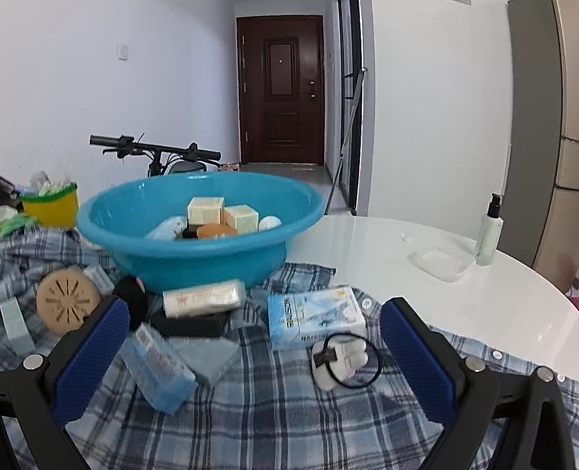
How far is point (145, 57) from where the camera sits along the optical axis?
1.32 meters

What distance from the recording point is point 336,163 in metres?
3.43

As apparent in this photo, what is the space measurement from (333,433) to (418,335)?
6.47 inches

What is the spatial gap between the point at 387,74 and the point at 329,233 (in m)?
1.24

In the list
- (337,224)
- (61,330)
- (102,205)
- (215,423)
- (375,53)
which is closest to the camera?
(215,423)

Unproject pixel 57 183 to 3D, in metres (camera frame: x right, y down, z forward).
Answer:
(-0.476, -0.100, 0.475)

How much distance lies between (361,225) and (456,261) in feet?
0.66

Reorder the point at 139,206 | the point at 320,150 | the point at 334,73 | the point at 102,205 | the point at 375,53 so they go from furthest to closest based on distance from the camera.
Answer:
the point at 320,150 → the point at 334,73 → the point at 375,53 → the point at 139,206 → the point at 102,205

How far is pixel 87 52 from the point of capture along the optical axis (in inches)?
33.33

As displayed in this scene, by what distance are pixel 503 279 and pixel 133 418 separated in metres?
0.52

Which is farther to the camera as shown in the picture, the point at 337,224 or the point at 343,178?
the point at 343,178

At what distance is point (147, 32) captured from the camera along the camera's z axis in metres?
1.27

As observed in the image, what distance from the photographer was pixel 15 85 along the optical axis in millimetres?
539

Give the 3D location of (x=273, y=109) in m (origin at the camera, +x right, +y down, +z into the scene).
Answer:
(-0.189, -1.749, 3.921)

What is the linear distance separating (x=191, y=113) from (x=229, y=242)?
2.27 meters

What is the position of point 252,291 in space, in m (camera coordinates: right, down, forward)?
(-0.043, 0.068, 0.357)

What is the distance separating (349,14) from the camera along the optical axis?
2122 millimetres

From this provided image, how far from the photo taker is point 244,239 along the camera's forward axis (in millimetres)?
275

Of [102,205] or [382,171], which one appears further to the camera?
[382,171]

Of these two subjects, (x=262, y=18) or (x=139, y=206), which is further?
(x=262, y=18)

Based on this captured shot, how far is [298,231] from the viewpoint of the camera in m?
0.31

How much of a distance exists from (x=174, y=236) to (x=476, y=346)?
0.44m

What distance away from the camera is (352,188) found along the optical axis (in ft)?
9.03
